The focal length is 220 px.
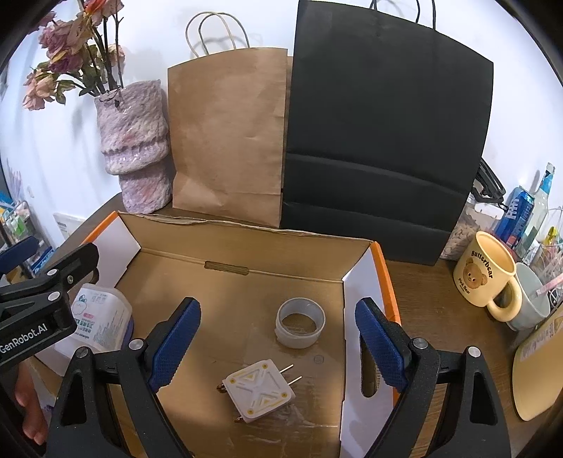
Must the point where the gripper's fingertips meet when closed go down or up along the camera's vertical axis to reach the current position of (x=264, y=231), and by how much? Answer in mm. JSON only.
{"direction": "up", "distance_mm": 44}

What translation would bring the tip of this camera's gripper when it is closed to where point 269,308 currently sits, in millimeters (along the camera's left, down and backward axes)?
(10, 36, -89)

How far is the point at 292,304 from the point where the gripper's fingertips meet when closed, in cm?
7.8

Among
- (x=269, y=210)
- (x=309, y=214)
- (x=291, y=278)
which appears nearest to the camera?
(x=291, y=278)

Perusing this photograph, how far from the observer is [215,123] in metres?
0.265

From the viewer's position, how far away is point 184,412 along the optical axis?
4.97 inches

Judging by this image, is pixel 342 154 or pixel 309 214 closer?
pixel 342 154

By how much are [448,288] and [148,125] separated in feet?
1.693

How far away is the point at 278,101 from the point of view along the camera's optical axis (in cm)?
23.9

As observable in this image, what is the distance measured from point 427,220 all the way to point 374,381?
21.5 centimetres

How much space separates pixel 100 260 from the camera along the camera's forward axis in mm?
198

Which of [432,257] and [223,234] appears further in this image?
[432,257]

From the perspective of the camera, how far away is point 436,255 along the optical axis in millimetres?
262

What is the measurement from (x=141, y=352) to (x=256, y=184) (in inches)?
10.55

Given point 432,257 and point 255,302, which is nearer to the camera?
point 255,302

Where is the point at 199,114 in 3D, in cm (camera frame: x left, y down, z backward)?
(11.5, -18.2, -26.5)

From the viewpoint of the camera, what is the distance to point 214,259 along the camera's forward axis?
25.6 cm

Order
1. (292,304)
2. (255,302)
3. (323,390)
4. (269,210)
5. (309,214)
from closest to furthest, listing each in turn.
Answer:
1. (323,390)
2. (292,304)
3. (255,302)
4. (309,214)
5. (269,210)

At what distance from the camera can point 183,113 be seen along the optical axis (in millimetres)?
272

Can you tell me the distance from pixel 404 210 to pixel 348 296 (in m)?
0.130

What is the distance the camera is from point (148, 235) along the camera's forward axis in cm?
25.0

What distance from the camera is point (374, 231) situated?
26.5 cm

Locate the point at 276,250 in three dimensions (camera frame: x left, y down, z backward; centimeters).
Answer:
(0.2, 1.2, -23.0)

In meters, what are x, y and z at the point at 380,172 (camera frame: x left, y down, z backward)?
(-0.118, -0.077, -0.221)

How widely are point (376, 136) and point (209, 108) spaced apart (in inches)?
8.86

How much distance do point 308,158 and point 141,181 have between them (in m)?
0.281

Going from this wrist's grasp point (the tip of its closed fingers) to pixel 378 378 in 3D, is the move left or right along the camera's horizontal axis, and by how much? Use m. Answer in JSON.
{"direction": "right", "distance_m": 0.071}
